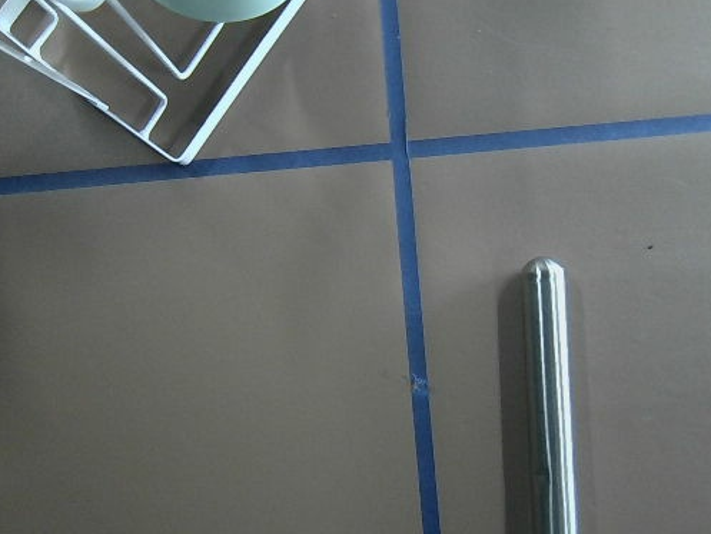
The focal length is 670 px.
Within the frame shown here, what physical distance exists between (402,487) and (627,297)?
16.6cm

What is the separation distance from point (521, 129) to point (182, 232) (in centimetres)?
19.9

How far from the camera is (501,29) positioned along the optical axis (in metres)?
0.373

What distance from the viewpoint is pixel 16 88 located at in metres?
0.384

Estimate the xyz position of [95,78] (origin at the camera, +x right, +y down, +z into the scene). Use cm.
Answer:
(-14.6, -10.6, 38.2)

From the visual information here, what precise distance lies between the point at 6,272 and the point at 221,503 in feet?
0.586

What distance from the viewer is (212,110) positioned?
37.9 cm

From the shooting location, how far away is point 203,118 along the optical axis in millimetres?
379

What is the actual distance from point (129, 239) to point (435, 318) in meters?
0.179

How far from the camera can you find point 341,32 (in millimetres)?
377

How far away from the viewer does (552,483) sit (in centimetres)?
35.5

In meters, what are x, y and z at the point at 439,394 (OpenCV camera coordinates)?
(0.048, 0.072, 0.373)

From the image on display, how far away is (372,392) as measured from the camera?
0.375 m

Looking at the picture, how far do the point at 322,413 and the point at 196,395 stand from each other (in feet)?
0.236

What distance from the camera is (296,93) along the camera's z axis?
0.378 meters

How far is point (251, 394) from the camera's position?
378 mm

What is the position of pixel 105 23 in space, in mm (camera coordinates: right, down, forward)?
(-140, -136, 380)

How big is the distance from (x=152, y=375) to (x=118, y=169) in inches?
4.65
